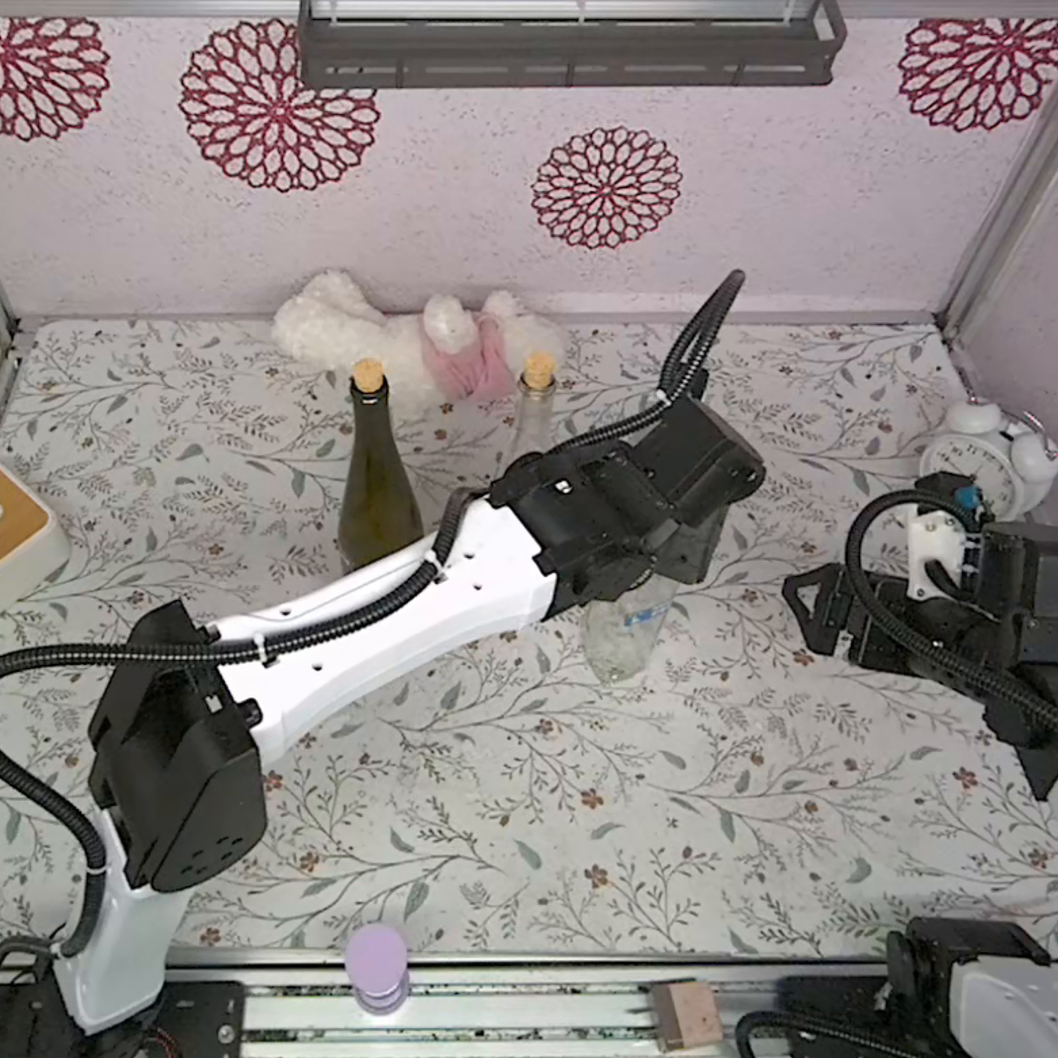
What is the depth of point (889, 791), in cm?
87.2
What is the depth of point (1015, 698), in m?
0.544
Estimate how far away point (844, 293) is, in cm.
126.5
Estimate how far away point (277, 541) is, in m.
1.044
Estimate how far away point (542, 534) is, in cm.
54.4
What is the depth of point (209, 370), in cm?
119.9
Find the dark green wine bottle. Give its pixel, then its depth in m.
(374, 492), 0.819 m
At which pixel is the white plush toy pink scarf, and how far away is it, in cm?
(450, 352), 105.5 cm
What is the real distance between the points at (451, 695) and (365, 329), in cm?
39.2
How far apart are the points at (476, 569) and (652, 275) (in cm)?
80.7
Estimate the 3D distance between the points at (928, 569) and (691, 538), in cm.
16.2
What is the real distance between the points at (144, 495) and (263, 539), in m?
0.145
